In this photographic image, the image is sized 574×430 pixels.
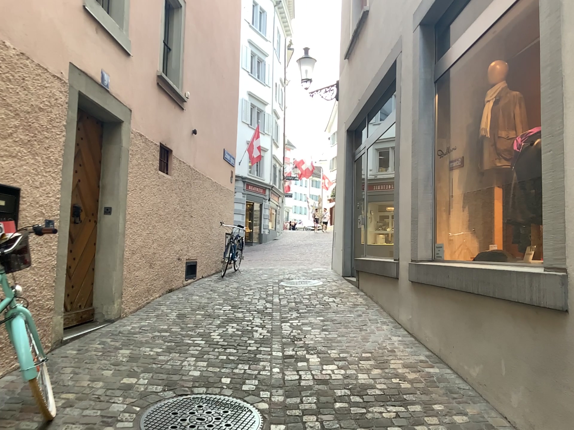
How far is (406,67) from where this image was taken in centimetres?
478

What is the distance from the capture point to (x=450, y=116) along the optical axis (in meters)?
4.61

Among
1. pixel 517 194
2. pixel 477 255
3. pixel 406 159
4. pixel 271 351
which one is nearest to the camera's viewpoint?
pixel 517 194

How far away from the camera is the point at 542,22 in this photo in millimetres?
2516

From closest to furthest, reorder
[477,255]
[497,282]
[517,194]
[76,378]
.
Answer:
[497,282]
[76,378]
[517,194]
[477,255]

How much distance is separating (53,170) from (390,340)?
10.6 feet

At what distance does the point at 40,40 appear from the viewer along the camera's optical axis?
140 inches

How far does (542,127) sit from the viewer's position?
245 cm

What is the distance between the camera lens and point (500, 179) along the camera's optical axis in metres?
4.08

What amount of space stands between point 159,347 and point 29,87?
89.1 inches

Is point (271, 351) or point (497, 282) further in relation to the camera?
point (271, 351)

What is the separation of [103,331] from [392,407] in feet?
9.20

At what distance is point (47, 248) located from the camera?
3758 mm

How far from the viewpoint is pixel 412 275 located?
14.8 feet

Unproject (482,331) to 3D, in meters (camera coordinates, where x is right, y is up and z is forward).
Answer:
(1.29, -0.75, 3.09)

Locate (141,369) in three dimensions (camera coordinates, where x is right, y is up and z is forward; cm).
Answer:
(-102, -112, 347)

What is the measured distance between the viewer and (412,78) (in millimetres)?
4680

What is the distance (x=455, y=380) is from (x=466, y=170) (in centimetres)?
211

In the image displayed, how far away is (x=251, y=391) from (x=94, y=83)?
10.6 ft

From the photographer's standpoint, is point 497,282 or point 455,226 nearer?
point 497,282

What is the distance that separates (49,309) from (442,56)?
413 centimetres

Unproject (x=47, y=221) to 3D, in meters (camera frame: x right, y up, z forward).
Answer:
(-1.83, -0.05, 3.72)

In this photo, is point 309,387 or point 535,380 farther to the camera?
point 309,387
